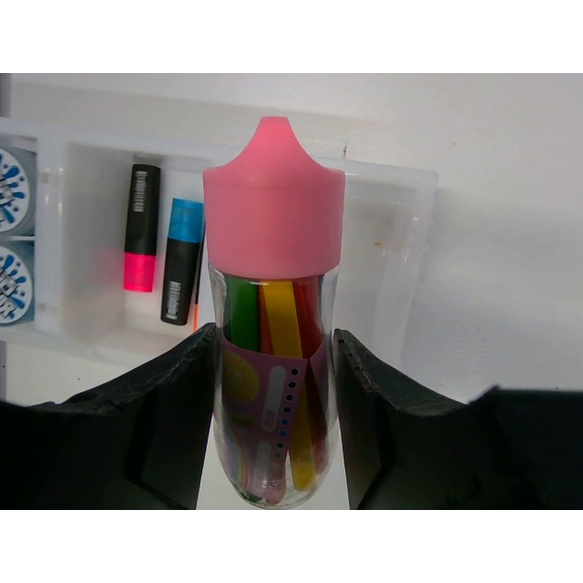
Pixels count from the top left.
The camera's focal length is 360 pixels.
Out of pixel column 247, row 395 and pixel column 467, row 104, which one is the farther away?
pixel column 467, row 104
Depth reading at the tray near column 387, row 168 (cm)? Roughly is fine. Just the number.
20
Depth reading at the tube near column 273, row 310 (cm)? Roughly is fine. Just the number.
11
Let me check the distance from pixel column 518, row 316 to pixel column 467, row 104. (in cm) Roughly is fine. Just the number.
16
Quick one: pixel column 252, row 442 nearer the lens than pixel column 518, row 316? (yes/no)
yes
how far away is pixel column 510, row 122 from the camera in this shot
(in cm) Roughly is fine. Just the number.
25
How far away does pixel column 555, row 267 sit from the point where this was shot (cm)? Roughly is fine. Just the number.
26
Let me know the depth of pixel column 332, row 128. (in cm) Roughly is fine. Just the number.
27
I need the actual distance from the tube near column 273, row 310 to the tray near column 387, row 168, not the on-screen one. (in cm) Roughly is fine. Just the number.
13
